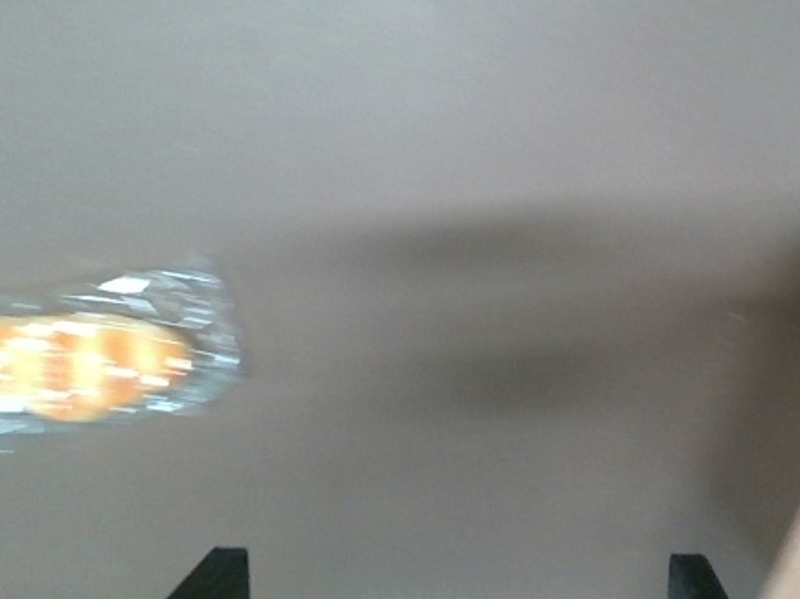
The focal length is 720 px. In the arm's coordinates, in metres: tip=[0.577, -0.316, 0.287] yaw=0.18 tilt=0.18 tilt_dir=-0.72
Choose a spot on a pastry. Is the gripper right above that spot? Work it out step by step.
Pastry: at (70, 364)
Going straight down, the gripper lands at: (430, 244)
Error right in the image ≈ -0.204 m
Error up in the image ≈ -0.053 m
Image right, in the arm's axes = (cos(yaw), sin(yaw)) = (cos(0.18), sin(0.18)) = (0.984, 0.179)
Image up, in the arm's axes = (-sin(yaw), cos(yaw)) = (-0.179, 0.984)
Move = error right × image right + error up × image up = -0.204 × (0.984, 0.179) + (-0.053) × (-0.179, 0.984) = (-0.191, -0.089) m
Target = tip + move = (0.577, -0.316) + (-0.191, -0.089) = (0.386, -0.405) m
Distance to move = √((-0.191)² + (-0.089)²) = 0.211 m
Lined up (within 0.02 m)? 0.211 ≥ 0.02, so no
